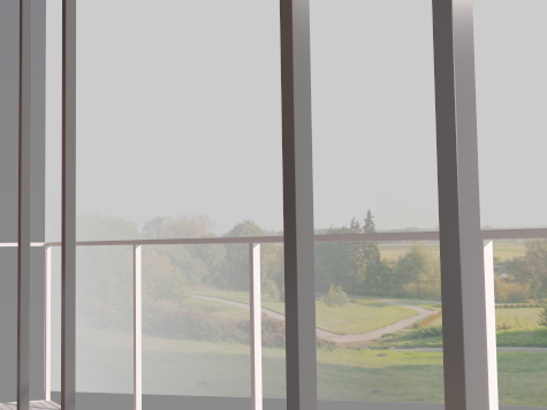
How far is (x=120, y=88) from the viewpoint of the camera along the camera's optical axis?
23989mm

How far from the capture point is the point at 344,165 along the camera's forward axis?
74.6 ft

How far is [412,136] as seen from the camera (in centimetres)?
2240

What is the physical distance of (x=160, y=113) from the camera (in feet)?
77.9

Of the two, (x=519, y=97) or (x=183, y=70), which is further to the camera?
(x=183, y=70)

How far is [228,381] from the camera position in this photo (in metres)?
23.2

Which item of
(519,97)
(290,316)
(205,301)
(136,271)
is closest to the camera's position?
(290,316)

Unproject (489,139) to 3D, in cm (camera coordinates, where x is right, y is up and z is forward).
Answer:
(460, 140, 2204)

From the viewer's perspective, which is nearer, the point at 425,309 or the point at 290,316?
the point at 290,316

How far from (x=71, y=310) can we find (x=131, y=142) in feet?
68.1

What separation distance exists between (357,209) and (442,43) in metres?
21.2

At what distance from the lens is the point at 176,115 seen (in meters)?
23.6

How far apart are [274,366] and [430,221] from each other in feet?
15.4

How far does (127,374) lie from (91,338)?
121 centimetres

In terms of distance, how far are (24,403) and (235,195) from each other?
19.5m

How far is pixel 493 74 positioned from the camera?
22.1 meters

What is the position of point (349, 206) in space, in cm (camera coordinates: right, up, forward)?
(166, -3, 2267)

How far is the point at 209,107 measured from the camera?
23470mm

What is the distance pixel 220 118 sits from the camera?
23.4 metres

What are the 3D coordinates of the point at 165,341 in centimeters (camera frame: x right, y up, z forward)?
(-249, -312, 2352)

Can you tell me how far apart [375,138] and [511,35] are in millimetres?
3625

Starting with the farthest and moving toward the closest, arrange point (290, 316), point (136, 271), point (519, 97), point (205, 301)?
point (205, 301) > point (519, 97) > point (136, 271) > point (290, 316)

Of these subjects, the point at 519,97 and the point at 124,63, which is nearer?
the point at 519,97
